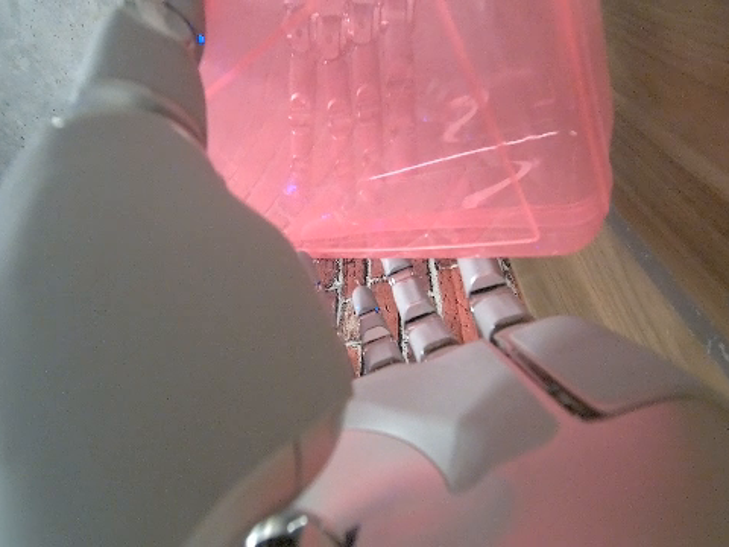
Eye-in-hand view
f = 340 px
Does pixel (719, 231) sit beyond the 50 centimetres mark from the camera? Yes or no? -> no
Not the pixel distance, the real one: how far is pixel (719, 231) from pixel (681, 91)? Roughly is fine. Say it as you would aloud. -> nine centimetres
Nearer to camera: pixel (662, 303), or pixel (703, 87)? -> pixel (703, 87)
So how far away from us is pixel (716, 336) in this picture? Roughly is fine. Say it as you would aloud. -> twenty-four centimetres
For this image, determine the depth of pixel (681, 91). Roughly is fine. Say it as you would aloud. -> twenty-five centimetres
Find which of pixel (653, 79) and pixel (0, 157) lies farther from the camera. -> pixel (0, 157)
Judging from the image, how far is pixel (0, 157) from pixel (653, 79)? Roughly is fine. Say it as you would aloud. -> one hundred forty centimetres
